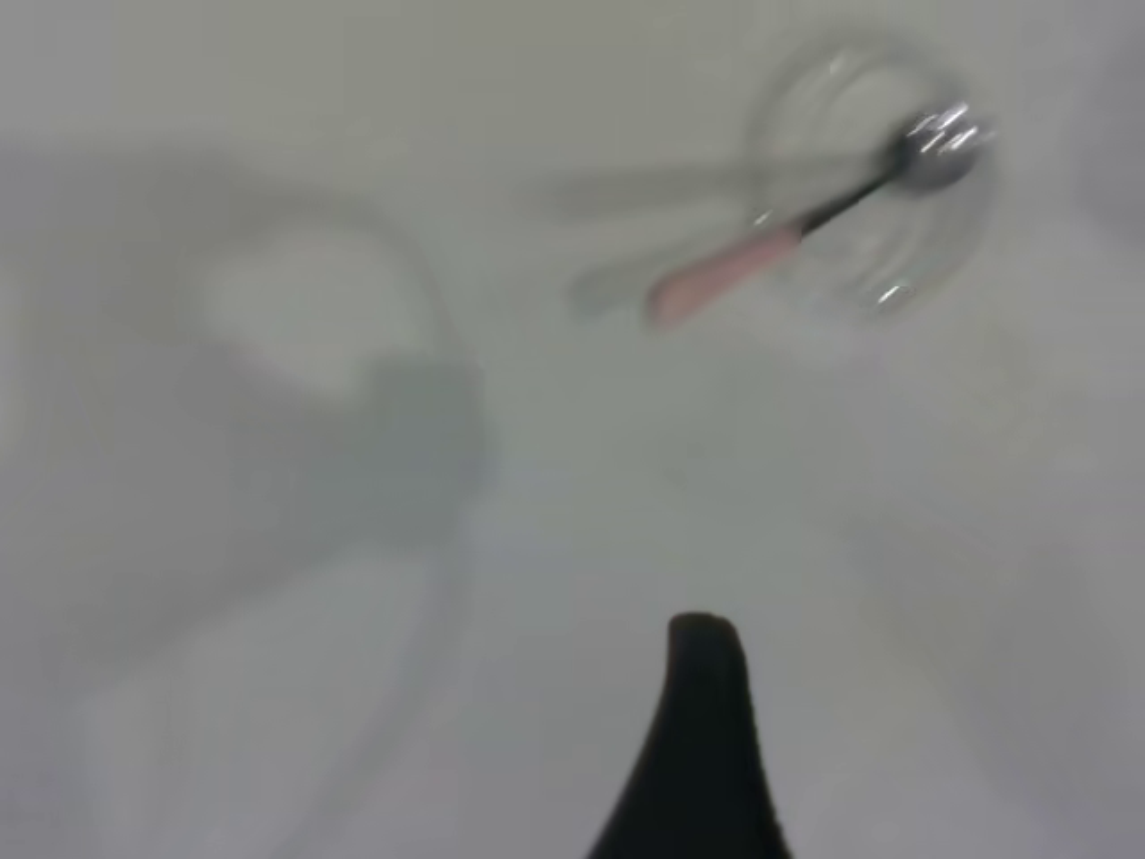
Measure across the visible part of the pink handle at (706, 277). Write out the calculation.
Physical span ≈ 5.5 cm
Endpoints: (648, 315), (782, 229)
Span in the image = √((782 - 648)² + (315 - 229)²) = 159 px
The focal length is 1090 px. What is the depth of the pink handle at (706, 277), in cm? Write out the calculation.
Distance = focal length × physical span / span in the image = 1090 × 5.5 / 159 = 37.7 cm
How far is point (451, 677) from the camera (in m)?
0.348
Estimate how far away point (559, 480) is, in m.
0.353
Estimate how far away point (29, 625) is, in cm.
30.6
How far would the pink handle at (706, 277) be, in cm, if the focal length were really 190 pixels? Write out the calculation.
Distance = focal length × physical span / span in the image = 190 × 5.5 / 159 = 6.6 cm
